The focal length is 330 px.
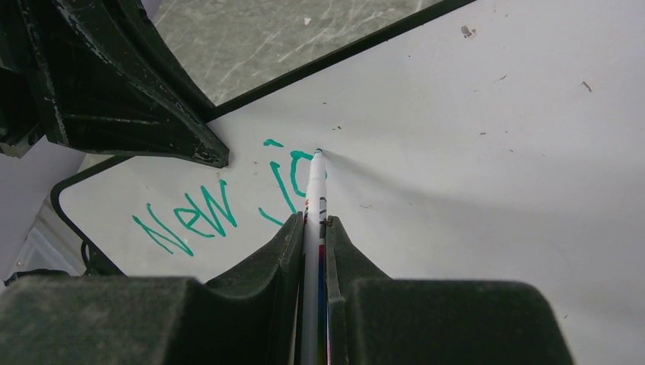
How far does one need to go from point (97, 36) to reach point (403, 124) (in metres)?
0.14

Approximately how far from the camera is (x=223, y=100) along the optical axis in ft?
1.62

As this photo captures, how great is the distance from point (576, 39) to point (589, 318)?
18.8 cm

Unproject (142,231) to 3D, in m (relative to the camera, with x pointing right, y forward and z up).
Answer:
(-0.135, 0.238, -0.037)

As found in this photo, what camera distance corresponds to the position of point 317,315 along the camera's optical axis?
3.67 inches

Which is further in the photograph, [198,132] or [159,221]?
[159,221]

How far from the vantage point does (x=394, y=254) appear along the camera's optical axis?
0.21 meters

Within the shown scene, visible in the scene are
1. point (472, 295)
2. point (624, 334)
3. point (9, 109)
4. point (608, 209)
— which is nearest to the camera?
point (472, 295)

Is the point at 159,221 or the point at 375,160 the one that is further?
the point at 159,221

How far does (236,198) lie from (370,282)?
188 millimetres

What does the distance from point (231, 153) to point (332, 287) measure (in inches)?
5.52

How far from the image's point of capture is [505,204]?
0.606 ft

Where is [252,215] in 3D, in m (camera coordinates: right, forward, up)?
(-0.050, 0.216, -0.023)

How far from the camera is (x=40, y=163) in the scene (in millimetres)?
583

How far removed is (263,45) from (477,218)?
411 mm

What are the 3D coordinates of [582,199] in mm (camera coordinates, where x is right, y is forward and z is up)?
(137, 176, -10)

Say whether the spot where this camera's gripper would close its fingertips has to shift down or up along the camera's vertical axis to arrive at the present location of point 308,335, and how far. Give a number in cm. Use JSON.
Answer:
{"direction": "down", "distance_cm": 2.3}

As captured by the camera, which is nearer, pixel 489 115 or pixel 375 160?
pixel 489 115

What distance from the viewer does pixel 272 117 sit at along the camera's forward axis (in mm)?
179

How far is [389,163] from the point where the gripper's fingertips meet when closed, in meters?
0.06

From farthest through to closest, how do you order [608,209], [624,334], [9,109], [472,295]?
[624,334]
[608,209]
[9,109]
[472,295]

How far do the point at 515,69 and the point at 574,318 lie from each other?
18.4 centimetres

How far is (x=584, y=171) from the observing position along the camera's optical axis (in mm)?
168

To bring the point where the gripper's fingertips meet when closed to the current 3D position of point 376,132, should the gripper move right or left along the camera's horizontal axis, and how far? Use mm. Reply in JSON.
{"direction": "right", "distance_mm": 31}

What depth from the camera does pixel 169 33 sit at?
575 millimetres

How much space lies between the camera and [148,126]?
0.18 meters

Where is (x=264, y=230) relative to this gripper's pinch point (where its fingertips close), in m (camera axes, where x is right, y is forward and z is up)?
(-0.037, 0.072, -0.014)
